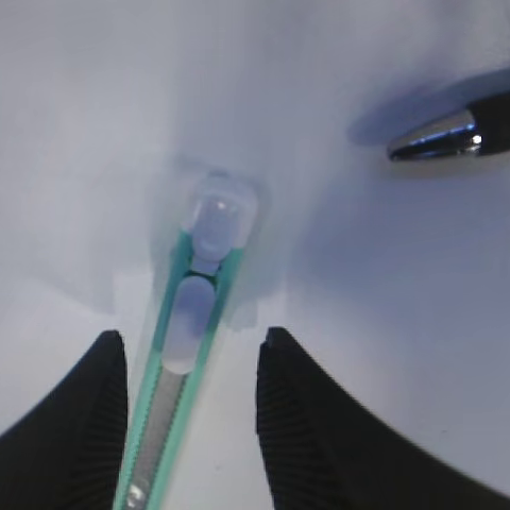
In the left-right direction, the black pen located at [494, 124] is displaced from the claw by 0.059 metres to the right.
